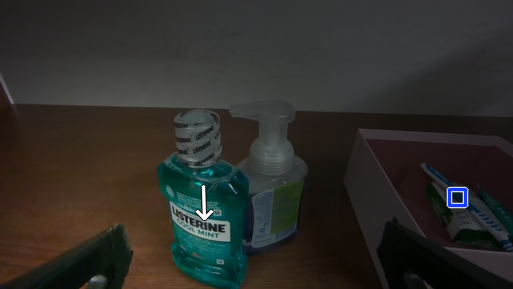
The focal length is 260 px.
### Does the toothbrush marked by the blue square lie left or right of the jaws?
right

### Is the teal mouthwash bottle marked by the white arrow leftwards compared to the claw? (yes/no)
yes

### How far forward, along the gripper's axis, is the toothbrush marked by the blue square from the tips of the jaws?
approximately 19.3 centimetres

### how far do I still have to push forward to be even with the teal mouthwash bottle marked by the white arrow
approximately 8.4 centimetres

